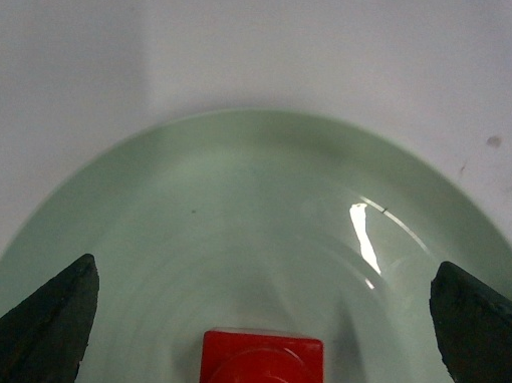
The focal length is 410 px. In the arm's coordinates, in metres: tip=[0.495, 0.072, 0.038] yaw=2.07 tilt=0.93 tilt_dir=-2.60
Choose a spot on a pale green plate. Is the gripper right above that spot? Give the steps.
Pale green plate: at (231, 189)
Where the gripper would land: (261, 290)
Error right in the picture ~ -0.010 m
Error up in the picture ~ 0.036 m
Picture right, in the arm's axes = (cos(yaw), sin(yaw)) = (cos(2.07), sin(2.07)) = (-0.479, 0.878)
Picture up, in the arm's axes = (-sin(yaw), cos(yaw)) = (-0.878, -0.479)
Move = error right * picture right + error up * picture up = -0.010 * (-0.479, 0.878) + 0.036 * (-0.878, -0.479) = (-0.027, -0.026) m
Target = tip + move = (0.495, 0.072) + (-0.027, -0.026) = (0.468, 0.046) m
Length of the move = sqrt((-0.027)**2 + (-0.026)**2) = 0.037 m
Lined up (within 0.02 m)? 0.037 >= 0.02, so no
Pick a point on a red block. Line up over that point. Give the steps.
Red block: at (260, 374)
Where the gripper would land: (261, 290)
Error right in the picture ~ -0.001 m
Error up in the picture ~ -0.025 m
Picture right, in the arm's axes = (cos(yaw), sin(yaw)) = (cos(2.07), sin(2.07)) = (-0.479, 0.878)
Picture up, in the arm's axes = (-sin(yaw), cos(yaw)) = (-0.878, -0.479)
Move = error right * picture right + error up * picture up = -0.001 * (-0.479, 0.878) + (-0.025) * (-0.878, -0.479) = (0.022, 0.011) m
Target = tip + move = (0.495, 0.072) + (0.022, 0.011) = (0.517, 0.083) m
Length of the move = sqrt(0.022**2 + 0.011**2) = 0.025 m
Lined up already (within 0.02 m)? 0.025 >= 0.02, so no
